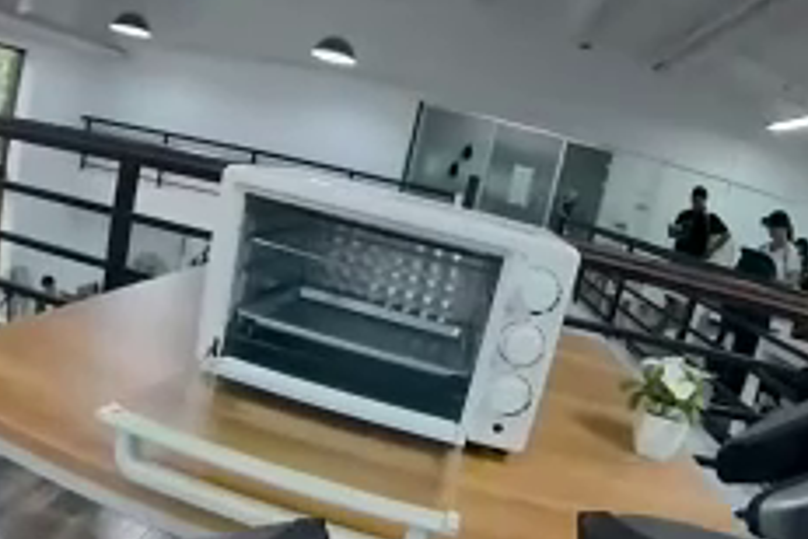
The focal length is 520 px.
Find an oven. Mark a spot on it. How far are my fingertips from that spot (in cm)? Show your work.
Where the fingertips would meet: at (480, 498), depth ≈ 11.0 cm
Oven: at (383, 313), depth ≈ 84.6 cm
Ahead = object depth − fingertip depth = 84.6 − 11.0 = 73.6 cm
Right of the fingertips ≈ -10.7 cm
Down from the fingertips ≈ 3.9 cm
Distance = √(ahead² + right² + down²) = √(73.6² + (-10.7)² + 3.9²) = 74.5 cm
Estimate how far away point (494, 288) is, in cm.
60.0
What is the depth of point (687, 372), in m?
0.71
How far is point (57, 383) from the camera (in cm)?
51.9
